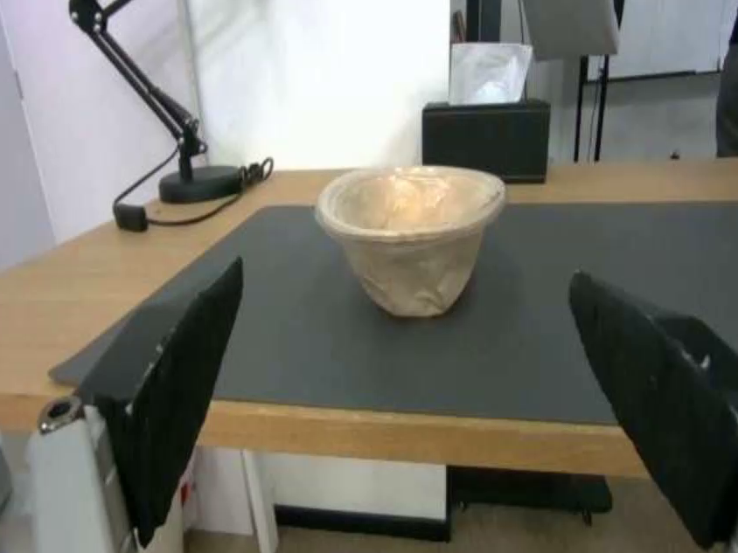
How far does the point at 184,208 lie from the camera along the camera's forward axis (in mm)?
685

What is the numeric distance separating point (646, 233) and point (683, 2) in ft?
8.869

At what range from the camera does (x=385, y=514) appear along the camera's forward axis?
115.8 cm

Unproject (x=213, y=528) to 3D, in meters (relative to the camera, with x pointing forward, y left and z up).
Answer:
(1.221, 0.450, -0.550)

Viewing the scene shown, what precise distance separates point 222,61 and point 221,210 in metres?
0.351

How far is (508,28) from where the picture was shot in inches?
103.08

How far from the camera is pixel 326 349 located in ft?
1.042

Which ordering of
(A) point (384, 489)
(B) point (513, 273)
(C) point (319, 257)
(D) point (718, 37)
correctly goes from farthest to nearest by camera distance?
1. (D) point (718, 37)
2. (A) point (384, 489)
3. (C) point (319, 257)
4. (B) point (513, 273)

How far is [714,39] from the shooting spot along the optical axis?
2.413m

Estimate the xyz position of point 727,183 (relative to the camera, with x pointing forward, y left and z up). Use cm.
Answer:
(59.8, -50.9, 9.9)

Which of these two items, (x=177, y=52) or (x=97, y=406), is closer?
(x=97, y=406)

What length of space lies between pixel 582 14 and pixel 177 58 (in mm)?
1577

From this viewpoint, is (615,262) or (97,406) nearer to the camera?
(97,406)

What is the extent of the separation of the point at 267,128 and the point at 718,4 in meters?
2.774

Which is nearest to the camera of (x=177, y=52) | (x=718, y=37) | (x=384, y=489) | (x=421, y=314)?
(x=421, y=314)

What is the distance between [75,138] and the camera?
939 mm

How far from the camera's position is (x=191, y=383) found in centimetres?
9.7

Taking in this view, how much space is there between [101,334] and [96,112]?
74.3 centimetres

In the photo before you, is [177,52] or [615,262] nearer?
[615,262]

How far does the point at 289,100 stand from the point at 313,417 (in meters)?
0.711

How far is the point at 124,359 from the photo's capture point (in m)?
0.084

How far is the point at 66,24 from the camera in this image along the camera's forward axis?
0.883m

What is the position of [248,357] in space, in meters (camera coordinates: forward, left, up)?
(0.317, 0.089, -0.045)
